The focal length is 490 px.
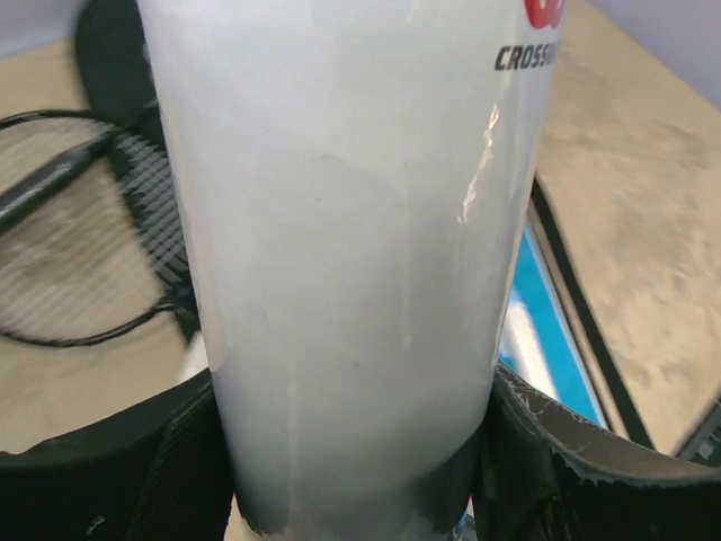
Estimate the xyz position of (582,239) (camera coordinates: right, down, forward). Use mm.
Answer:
(234, -33, 493)

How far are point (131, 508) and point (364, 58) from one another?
0.07m

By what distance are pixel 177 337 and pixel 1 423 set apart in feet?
0.43

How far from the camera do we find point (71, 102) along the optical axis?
496 millimetres

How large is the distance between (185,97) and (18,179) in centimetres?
46.5

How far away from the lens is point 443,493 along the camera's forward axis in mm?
96

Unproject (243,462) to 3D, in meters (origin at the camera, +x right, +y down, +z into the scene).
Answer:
(-0.023, 0.038, 0.097)

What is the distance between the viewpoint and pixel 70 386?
0.38 m

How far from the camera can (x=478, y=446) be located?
0.11m

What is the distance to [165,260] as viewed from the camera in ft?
1.38

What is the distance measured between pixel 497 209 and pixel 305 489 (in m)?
0.06

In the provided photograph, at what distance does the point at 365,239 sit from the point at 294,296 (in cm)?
1.4

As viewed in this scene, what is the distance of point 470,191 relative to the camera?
0.216 feet

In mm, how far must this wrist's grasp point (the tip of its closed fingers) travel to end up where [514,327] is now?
297

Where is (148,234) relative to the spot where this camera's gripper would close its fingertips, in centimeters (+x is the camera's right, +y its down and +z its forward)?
(-18.4, -5.7, 28.0)

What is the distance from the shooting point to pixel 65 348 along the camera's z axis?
1.284 feet

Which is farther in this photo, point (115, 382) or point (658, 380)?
point (658, 380)

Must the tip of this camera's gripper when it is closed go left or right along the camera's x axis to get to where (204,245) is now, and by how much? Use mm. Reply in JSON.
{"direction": "left", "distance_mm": 26}

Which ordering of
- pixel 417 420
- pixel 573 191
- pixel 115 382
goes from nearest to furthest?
1. pixel 417 420
2. pixel 115 382
3. pixel 573 191

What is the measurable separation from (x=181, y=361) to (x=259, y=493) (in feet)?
1.06

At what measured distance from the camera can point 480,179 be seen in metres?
0.07

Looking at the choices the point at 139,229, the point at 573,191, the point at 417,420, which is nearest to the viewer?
the point at 417,420

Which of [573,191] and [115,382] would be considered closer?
[115,382]

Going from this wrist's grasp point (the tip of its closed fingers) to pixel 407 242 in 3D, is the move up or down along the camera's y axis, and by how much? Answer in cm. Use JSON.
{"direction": "up", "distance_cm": 3.0}

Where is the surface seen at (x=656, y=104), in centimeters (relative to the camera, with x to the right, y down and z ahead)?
(38.2, -21.5, 59.7)

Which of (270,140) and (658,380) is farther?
(658,380)

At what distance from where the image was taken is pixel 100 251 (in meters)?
0.41
